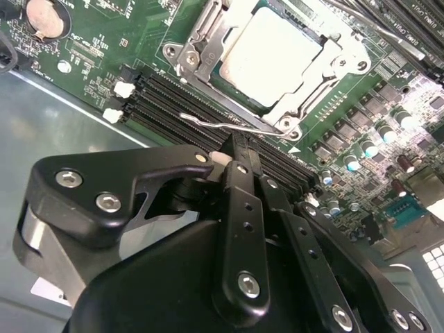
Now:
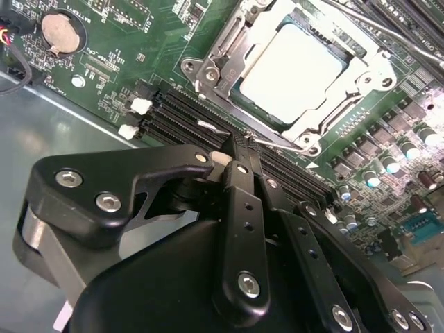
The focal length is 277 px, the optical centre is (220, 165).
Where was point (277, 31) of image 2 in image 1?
[253, 14]
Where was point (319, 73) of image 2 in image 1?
[295, 56]
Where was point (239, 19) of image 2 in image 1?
[216, 3]
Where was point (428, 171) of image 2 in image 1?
[407, 154]
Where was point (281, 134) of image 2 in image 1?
[261, 118]
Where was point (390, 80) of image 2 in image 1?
[365, 63]
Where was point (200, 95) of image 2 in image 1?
[181, 79]
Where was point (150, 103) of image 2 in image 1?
[133, 86]
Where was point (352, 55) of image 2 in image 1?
[327, 38]
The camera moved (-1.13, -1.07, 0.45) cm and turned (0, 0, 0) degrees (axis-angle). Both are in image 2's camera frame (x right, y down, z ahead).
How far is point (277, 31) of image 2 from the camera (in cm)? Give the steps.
Same point in image 1: (253, 14)
Lens distortion: small
Without the rotation = (253, 14) rotated by (0, 0, 0) degrees = (253, 14)
Disparity in x = 253 - 277 = -24 px
Pixels from centre = 253 - 220 = 33 px
Depth = (focal length * move right - pixels from centre * move ahead) / disparity = (277 * (-1.13) - 33 * 0.45) / (-24) = (-313.01 - 14.85) / (-24) = -327.86 / (-24) = 13.7 cm
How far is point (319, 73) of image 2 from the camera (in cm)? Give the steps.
Same point in image 1: (295, 56)
Lens distortion: small
Without the rotation = (295, 56) rotated by (0, 0, 0) degrees = (295, 56)
Disparity in x = 295 - 319 = -24 px
Pixels from centre = 295 - 220 = 75 px
Depth = (focal length * move right - pixels from centre * move ahead) / disparity = (277 * (-1.13) - 75 * 0.45) / (-24) = (-313.01 - 33.75) / (-24) = -346.76 / (-24) = 14.4 cm
